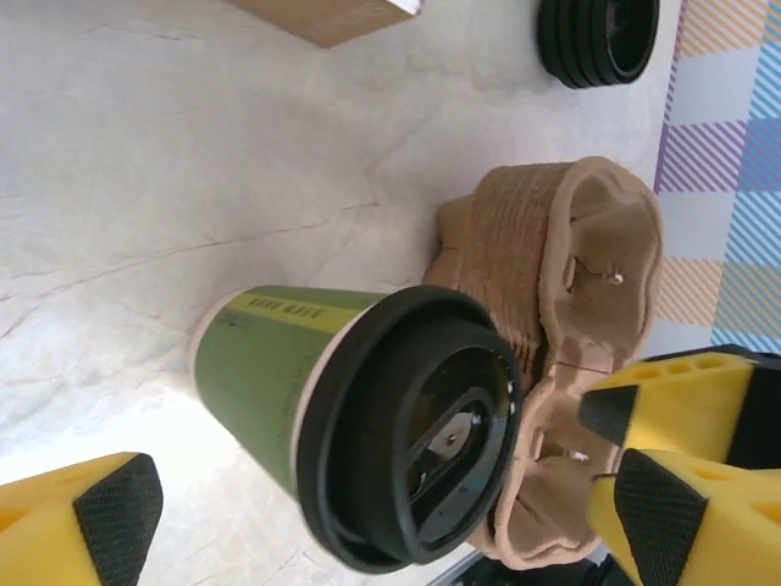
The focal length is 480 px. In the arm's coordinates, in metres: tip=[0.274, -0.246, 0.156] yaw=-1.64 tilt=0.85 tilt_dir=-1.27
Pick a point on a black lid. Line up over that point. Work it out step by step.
Black lid: pixel (413, 415)
Spot straight below the gripper: (128, 344)
Offset right in the image ~ 0.028 m
Offset up in the image ~ -0.003 m
Image right, in the arm's axes = (cos(yaw), sin(yaw)) = (cos(-1.64), sin(-1.64)) = (-0.069, -0.998)
Image up, in the arm's axes = (-sin(yaw), cos(yaw)) = (0.998, -0.069)
Move = offset right * image right + offset up * image up = 0.028 * (-0.069, -0.998) + (-0.003) * (0.998, -0.069) = (-0.005, -0.028) m
Target = tip + move = (0.274, -0.246) + (-0.005, -0.028) = (0.269, -0.274) m
Distance to move = sqrt((-0.005)**2 + (-0.028)**2) = 0.028 m
Lined up to begin with (within 0.02 m)? 0.028 >= 0.02, so no
